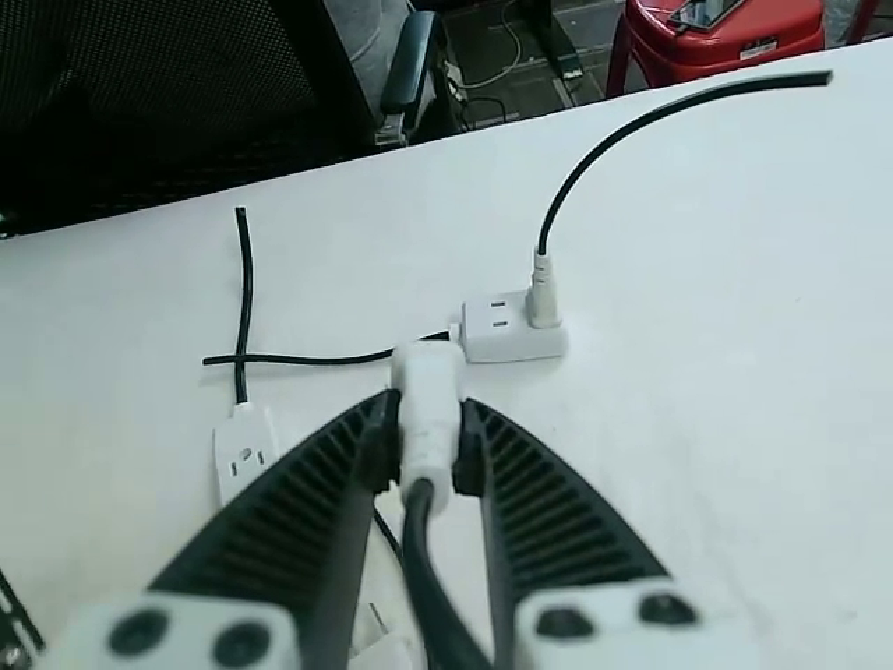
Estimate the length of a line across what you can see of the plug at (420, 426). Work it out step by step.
Real span ≈ 1.2 cm
Opposite edges: (398, 425), (460, 429)
Span in pixels = sqrt((460 - 398)^2 + (429 - 425)^2) = 62 px
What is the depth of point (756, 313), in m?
0.289
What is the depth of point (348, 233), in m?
0.379
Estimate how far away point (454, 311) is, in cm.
32.6
